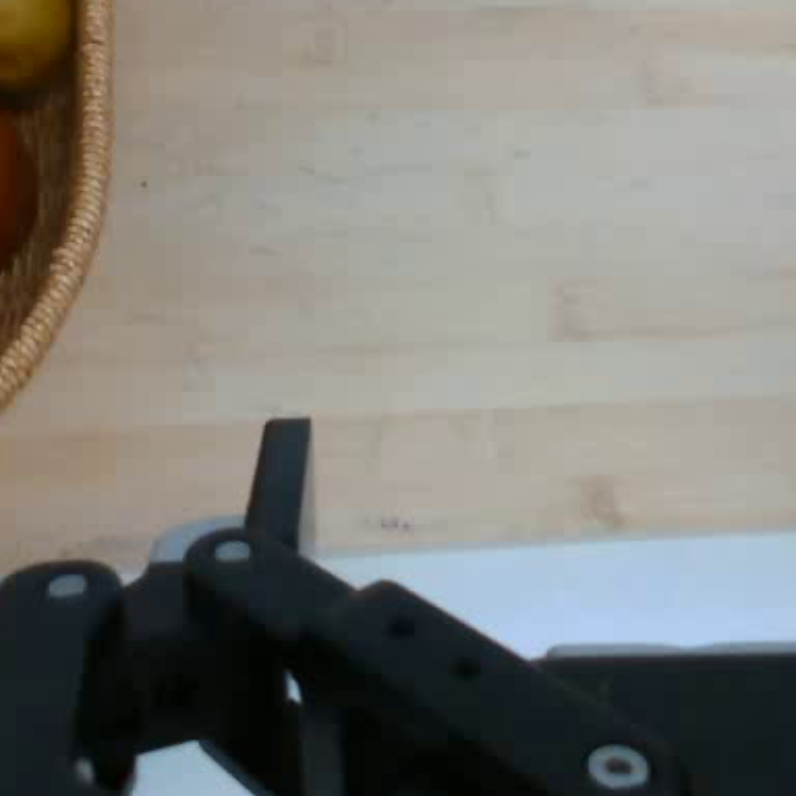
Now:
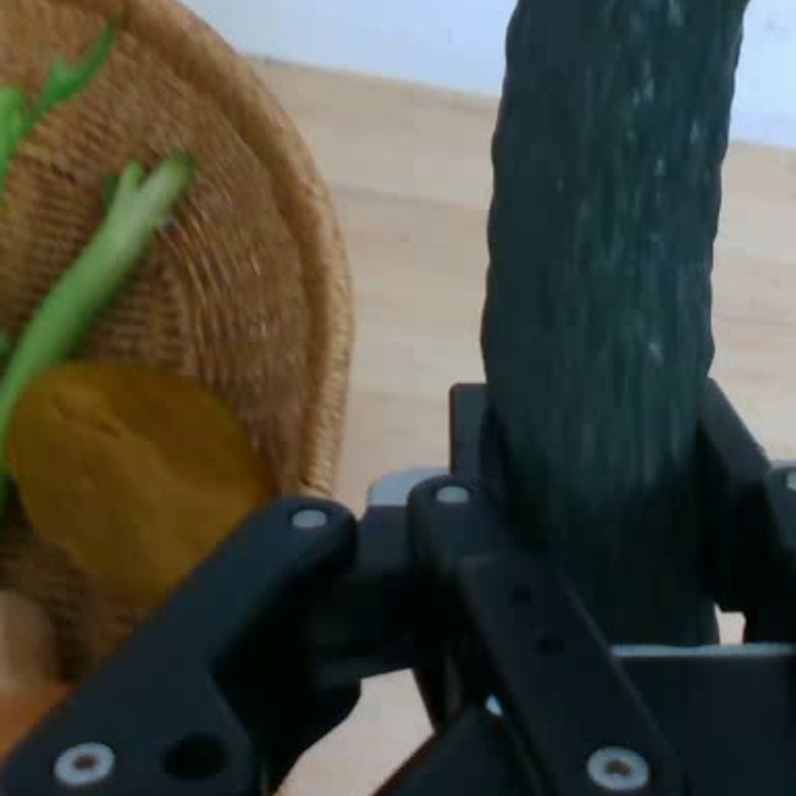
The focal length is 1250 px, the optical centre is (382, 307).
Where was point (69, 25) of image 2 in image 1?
out of view
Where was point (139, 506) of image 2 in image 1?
out of view
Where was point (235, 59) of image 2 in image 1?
out of view
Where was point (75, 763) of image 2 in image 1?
on the gripper
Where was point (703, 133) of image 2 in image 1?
out of view
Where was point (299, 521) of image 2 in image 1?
on the gripper
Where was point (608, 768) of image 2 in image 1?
on the gripper
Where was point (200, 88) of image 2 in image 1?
out of view
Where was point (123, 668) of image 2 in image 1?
on the gripper
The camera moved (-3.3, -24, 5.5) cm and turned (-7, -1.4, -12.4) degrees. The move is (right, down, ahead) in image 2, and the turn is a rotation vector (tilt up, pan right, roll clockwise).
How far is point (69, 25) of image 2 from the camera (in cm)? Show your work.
Match in image 1: out of view, so can't triangulate
Depth by eye ≈ 39.3 cm
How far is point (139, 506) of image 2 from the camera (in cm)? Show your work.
Match in image 1: out of view, so can't triangulate
Depth by eye ≈ 33.3 cm
